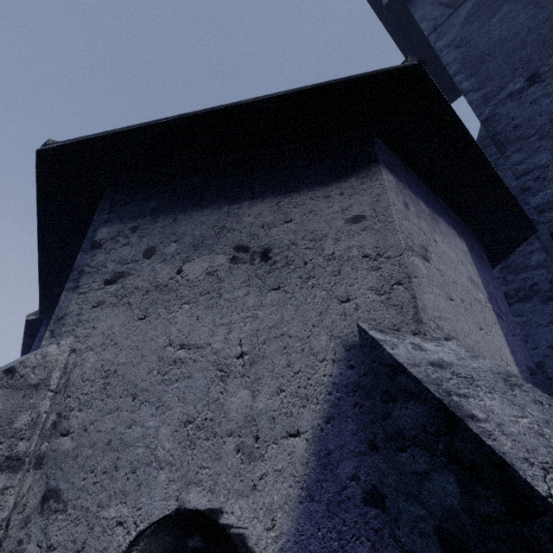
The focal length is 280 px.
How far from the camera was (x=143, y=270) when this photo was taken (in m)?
2.76

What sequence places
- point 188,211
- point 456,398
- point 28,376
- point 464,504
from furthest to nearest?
point 188,211
point 28,376
point 456,398
point 464,504

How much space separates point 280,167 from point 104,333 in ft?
7.97

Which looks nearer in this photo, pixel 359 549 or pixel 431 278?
pixel 359 549

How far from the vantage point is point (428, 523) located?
1.26 m

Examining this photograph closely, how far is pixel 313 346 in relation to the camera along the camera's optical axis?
205cm

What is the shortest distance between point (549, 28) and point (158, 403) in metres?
6.95

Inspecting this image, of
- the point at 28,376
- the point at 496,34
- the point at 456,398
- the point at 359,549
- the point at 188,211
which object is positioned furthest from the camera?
the point at 496,34

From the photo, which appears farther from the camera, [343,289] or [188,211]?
[188,211]

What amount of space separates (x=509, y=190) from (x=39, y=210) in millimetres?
6280

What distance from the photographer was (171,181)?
337cm

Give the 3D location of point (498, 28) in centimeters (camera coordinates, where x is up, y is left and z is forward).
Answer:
(418, -376, 467)

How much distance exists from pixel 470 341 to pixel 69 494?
331 cm

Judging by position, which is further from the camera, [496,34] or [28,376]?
[496,34]

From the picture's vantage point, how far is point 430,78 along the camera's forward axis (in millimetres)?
2414

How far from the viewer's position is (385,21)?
8.30m

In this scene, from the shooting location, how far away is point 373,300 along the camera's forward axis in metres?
2.12

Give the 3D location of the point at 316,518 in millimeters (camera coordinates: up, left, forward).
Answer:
(-1380, -230, 1580)

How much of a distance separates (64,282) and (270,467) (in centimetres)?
634

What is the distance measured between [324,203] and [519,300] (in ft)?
16.9

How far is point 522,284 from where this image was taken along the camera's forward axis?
540 cm

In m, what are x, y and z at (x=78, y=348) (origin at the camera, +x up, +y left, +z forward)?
(-0.65, 1.78, 2.48)

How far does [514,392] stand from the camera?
142cm
